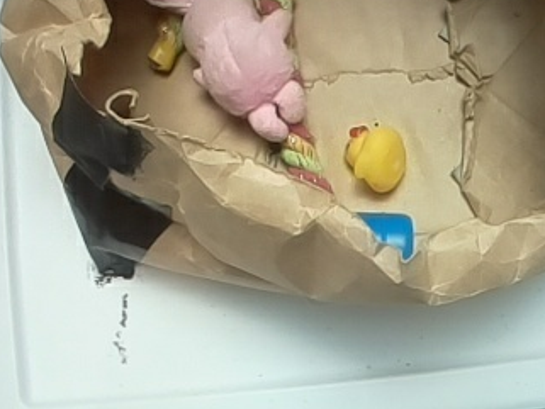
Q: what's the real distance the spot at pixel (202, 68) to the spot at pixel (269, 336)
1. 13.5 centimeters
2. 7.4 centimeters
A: 1
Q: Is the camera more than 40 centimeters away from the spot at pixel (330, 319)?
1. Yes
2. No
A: 2
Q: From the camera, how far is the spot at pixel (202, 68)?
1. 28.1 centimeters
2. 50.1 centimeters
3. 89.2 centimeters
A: 1
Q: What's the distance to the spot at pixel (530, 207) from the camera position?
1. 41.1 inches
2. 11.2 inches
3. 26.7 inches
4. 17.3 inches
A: 2
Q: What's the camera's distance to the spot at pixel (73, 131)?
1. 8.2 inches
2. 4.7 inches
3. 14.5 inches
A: 1
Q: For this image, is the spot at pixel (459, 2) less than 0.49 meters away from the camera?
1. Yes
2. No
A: 1
